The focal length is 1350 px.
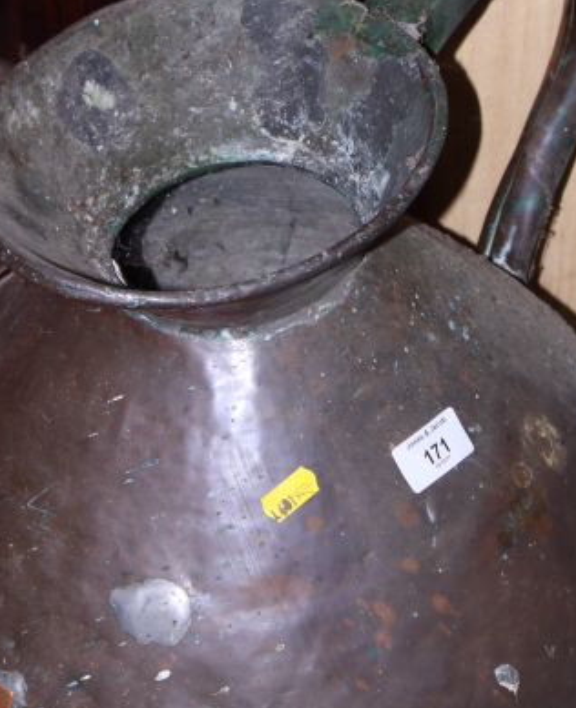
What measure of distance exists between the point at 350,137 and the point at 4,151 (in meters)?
0.24

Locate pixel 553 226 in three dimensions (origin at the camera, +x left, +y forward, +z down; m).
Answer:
(-0.31, 1.61, -0.15)

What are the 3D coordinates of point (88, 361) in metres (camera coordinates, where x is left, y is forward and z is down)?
(0.13, 0.87, 0.00)

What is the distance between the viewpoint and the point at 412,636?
86 centimetres

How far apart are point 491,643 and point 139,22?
481mm

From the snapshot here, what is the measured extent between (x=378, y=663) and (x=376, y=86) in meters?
0.38

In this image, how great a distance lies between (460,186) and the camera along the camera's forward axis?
157 centimetres

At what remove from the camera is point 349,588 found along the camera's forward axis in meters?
0.84

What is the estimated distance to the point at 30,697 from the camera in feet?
2.87

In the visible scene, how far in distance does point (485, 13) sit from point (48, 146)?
0.66 m

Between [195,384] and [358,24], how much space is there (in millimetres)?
271

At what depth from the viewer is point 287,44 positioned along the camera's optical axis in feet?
3.12

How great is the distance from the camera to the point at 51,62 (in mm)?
904

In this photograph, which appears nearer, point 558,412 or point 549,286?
point 558,412

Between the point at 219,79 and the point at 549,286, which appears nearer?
the point at 219,79

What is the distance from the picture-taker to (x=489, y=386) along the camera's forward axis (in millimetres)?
913

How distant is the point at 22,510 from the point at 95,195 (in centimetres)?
23

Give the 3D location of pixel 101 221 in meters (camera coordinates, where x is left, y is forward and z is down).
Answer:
(0.13, 0.95, -0.09)

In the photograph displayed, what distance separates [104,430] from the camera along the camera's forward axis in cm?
85

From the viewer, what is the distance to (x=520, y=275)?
45.2 inches
